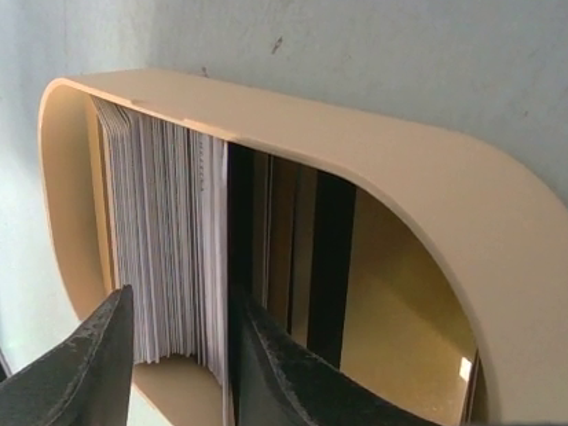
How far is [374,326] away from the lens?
15.2cm

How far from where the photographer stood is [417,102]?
14.1cm

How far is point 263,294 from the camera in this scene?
17.9 centimetres

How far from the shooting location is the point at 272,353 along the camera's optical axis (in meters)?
0.099

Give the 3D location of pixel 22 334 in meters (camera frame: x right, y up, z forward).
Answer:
(-0.237, -0.111, 0.507)

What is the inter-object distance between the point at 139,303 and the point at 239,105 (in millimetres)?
76

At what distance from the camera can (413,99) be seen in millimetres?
141

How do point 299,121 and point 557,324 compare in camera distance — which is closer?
point 557,324

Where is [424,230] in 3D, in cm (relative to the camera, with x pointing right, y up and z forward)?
(2.0, -0.3, 9.2)

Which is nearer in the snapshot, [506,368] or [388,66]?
[506,368]

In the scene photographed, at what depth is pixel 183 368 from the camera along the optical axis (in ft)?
0.628

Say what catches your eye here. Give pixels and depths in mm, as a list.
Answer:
- white-striped card (169, 232): 180 mm

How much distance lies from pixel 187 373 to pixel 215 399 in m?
0.015

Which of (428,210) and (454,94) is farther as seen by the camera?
(454,94)

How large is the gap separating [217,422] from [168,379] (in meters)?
0.024

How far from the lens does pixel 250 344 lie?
105 mm

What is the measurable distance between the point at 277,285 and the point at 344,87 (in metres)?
0.059

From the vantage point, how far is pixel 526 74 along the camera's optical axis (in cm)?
12.2
